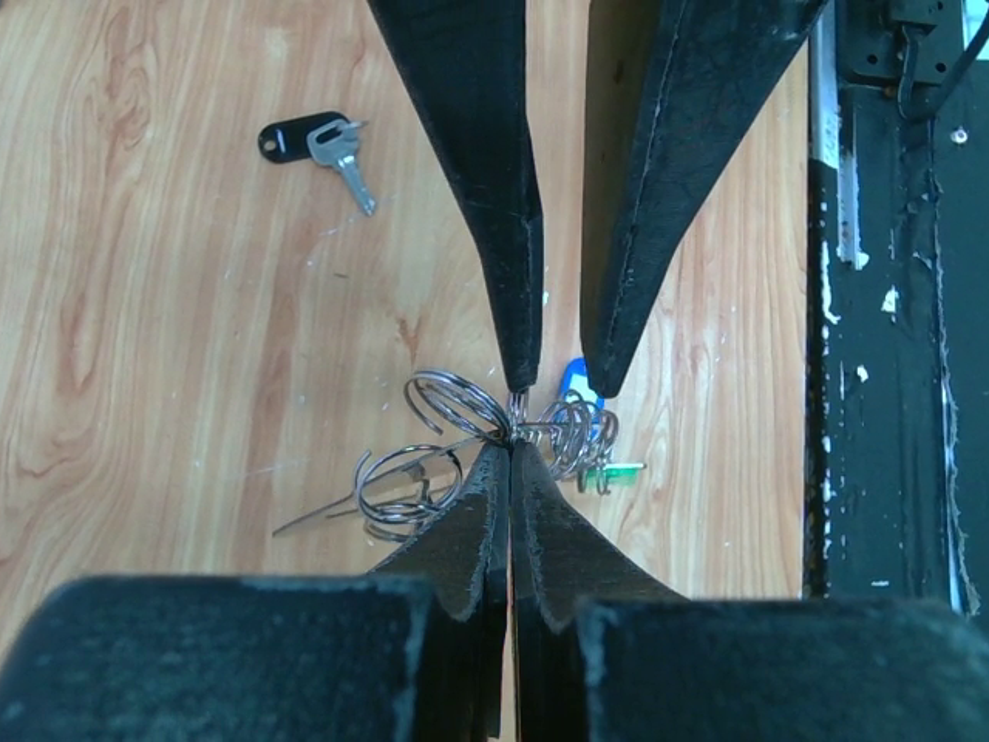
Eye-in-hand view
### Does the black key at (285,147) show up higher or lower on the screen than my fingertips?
higher

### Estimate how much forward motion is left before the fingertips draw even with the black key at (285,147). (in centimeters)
22.8 cm

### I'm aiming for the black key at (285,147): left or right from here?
left

